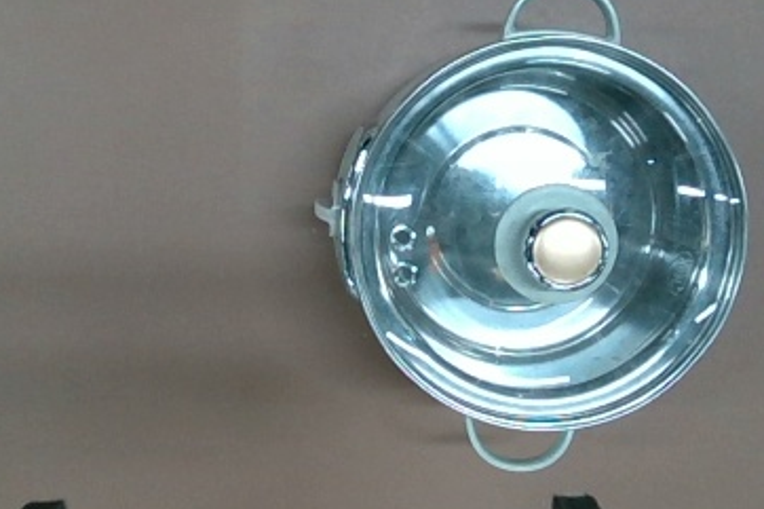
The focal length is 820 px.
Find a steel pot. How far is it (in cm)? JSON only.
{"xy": [549, 243], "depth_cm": 44.5}
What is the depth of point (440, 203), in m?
0.591
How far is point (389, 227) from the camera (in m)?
0.527
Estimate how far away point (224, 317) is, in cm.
63.6
